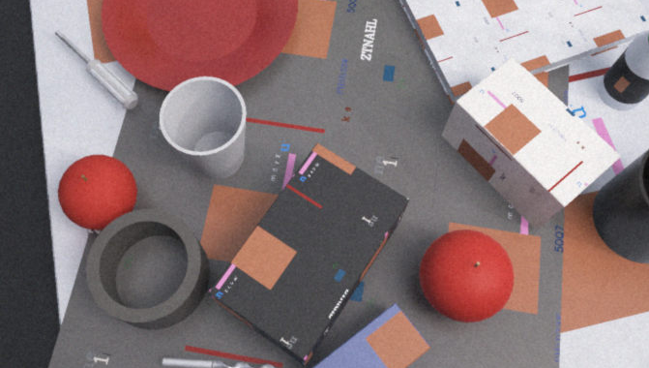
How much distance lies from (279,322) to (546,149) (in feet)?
0.881

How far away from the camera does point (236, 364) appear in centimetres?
55.9

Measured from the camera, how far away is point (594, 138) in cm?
55.9

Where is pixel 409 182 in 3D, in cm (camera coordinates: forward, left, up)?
(62.3, -8.2, 0.1)

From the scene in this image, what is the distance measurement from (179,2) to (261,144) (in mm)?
190

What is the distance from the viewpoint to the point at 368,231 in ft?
1.772

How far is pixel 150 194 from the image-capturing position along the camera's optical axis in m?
0.617

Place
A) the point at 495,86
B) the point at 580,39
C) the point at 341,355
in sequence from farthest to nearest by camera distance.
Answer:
the point at 580,39, the point at 495,86, the point at 341,355

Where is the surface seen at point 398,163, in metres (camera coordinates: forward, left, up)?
(0.630, -0.072, 0.020)

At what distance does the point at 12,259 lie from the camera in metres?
1.103

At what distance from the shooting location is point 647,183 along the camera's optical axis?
0.622 m

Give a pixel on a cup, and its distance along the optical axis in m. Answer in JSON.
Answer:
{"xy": [206, 125], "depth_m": 0.622}

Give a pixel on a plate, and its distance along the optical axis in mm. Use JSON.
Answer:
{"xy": [199, 10], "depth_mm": 683}

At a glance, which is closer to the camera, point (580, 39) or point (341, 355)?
point (341, 355)

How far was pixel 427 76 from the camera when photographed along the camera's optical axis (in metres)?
0.663

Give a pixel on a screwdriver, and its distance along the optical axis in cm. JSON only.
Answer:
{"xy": [104, 77], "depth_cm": 63.9}

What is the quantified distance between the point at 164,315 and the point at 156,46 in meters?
0.291

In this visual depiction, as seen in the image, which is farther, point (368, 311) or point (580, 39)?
point (580, 39)

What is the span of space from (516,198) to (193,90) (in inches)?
12.17

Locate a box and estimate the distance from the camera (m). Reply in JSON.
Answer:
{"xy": [309, 253], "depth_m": 0.533}

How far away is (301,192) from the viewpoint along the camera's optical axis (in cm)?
55.1
